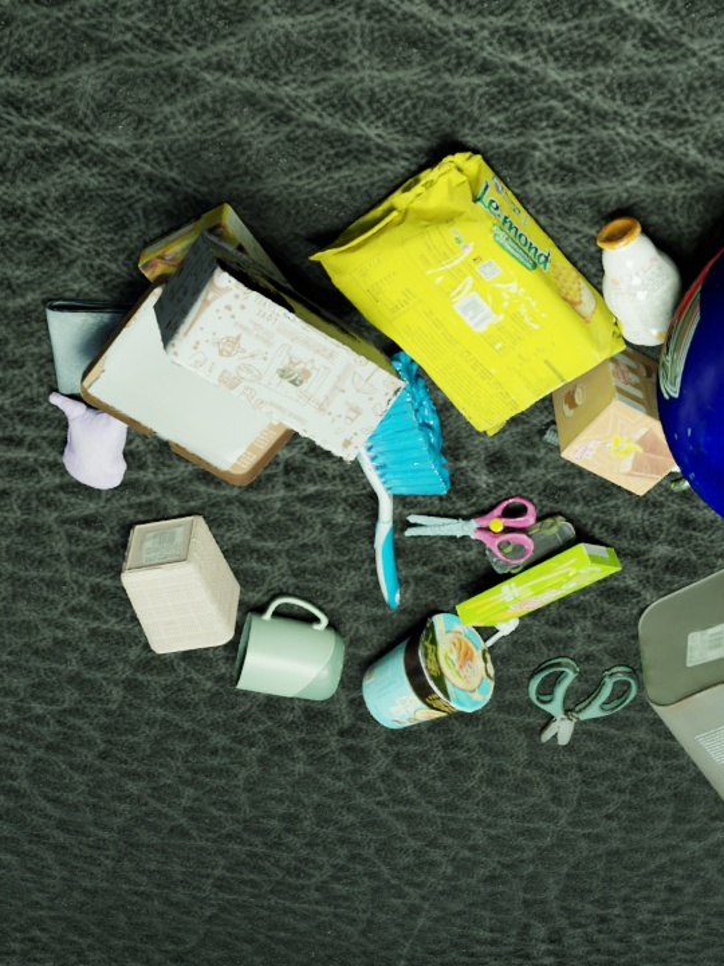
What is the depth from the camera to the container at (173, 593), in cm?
124.9
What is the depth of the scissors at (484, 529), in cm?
122.8
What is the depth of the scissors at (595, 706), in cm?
146.5
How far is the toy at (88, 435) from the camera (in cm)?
114.7
